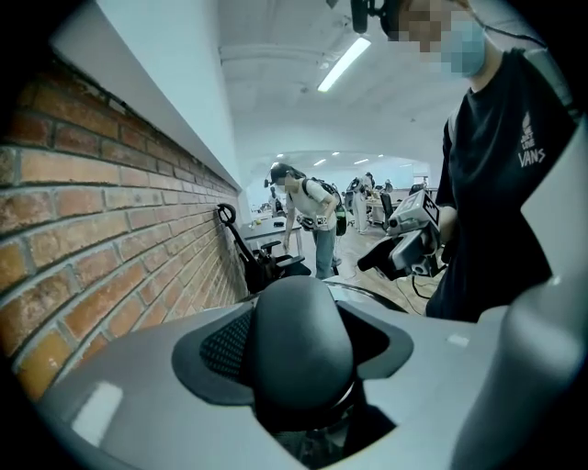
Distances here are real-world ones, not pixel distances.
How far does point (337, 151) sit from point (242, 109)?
93.86 inches

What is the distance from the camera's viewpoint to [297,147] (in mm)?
2824

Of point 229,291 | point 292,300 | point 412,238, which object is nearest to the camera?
point 292,300

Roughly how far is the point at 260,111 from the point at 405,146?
14.581 feet

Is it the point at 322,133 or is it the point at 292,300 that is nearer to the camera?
the point at 292,300

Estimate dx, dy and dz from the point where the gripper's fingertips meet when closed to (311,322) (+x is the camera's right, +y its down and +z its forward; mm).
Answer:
(4, 6, -26)

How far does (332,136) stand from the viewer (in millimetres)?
2851

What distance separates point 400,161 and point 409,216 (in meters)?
6.232

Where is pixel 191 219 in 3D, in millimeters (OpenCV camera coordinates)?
(-493, -71, 580)

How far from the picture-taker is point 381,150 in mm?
3300

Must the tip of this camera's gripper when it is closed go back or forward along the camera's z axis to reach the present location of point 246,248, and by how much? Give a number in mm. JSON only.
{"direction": "forward", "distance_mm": 847}

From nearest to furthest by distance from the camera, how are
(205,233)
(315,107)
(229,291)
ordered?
(205,233)
(229,291)
(315,107)

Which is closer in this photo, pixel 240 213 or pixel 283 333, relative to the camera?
pixel 283 333

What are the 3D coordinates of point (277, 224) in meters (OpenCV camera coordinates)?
(-0.237, -0.151, 2.061)

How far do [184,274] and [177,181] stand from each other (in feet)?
1.308

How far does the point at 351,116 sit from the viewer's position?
2.597 m

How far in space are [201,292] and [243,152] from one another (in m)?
2.891

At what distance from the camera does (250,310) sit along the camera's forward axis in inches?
3.81

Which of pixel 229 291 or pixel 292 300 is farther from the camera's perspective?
pixel 229 291

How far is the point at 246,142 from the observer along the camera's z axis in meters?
2.453

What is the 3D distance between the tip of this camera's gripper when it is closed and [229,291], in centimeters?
97.2

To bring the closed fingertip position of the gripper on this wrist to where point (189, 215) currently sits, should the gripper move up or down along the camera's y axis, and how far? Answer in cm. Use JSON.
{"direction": "up", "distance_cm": 14.5}

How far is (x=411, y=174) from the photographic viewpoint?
4051mm

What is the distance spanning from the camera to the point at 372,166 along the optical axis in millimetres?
4582

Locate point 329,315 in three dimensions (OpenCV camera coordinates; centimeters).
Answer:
(2.6, 5.9, 9.0)

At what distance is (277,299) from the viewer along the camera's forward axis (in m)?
0.103

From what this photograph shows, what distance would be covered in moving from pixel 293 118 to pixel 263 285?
3.161 metres
